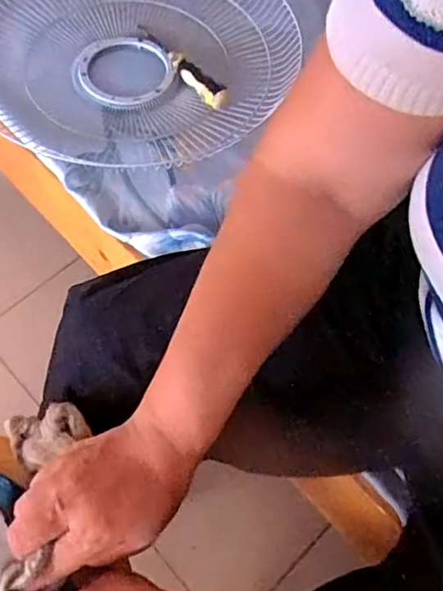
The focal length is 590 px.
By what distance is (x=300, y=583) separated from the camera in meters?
0.844

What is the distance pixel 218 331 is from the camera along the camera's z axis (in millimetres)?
386

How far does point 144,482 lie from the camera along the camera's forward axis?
0.378 m

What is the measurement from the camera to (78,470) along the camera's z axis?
38.0 cm

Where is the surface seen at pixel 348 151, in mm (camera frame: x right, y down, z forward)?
(66, -76, 313)

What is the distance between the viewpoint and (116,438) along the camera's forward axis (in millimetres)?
400

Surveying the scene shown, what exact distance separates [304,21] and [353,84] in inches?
27.95

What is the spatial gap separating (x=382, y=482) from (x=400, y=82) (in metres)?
0.369

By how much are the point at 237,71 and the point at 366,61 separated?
1.642 feet

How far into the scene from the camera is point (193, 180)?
0.676 m

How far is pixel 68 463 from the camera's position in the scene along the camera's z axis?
38.8 cm

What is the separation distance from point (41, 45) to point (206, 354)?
0.558 metres

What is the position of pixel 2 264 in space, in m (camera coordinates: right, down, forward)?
(-0.449, -0.064, 1.154)

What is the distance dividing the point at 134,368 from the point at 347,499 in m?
0.267

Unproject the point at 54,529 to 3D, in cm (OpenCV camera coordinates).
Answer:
(-10.6, 14.6, 36.7)

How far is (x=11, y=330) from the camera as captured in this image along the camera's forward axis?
989 millimetres

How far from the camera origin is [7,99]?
0.680 metres

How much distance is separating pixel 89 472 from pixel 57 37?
0.604 metres
